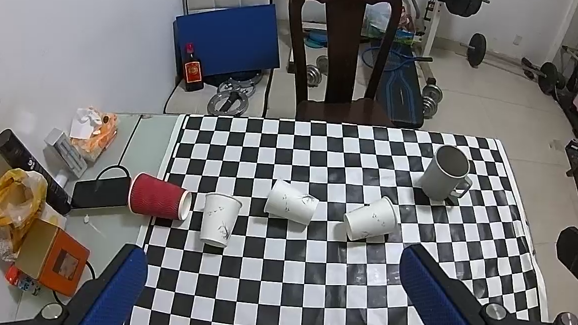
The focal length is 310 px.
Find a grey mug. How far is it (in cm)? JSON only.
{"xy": [445, 174], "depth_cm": 54.8}
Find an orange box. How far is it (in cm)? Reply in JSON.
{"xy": [51, 255], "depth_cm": 44.0}
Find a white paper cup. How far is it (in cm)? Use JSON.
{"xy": [375, 219], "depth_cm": 53.3}
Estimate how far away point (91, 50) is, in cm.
71.3
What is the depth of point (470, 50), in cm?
216.7
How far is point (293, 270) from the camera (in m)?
0.54
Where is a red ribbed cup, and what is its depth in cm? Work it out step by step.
Position in the image: (154, 197)
Edges: (156, 217), (163, 181)
Span in pixels = sqrt((163 - 156)^2 + (217 - 181)^2) = 37 px
Physical span ≈ 7.2 cm
Depth = focal length * physical span / span in pixels = 310 * 7.2 / 37 = 60.3 cm
